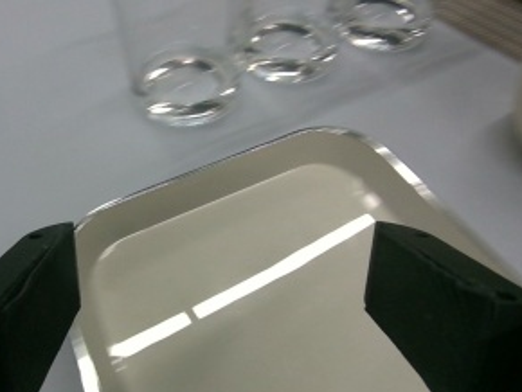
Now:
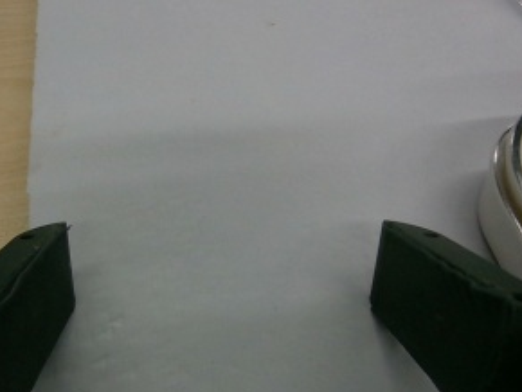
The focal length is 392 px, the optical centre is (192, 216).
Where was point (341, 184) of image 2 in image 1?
hidden
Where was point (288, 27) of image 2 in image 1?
out of view
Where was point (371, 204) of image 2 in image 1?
hidden
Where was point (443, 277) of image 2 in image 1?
on the gripper
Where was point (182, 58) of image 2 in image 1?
out of view
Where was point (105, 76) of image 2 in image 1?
out of view
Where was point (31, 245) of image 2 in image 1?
on the gripper
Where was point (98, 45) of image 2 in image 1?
out of view
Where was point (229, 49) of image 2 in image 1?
out of view
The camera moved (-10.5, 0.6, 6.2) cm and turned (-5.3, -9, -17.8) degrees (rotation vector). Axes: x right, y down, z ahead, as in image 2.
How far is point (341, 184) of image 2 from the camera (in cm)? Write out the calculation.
Match in image 1: hidden, so can't triangulate
Depth ≈ 12.2 cm
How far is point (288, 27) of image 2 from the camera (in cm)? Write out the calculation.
Match in image 1: out of view, so can't triangulate
Depth ≈ 15.8 cm
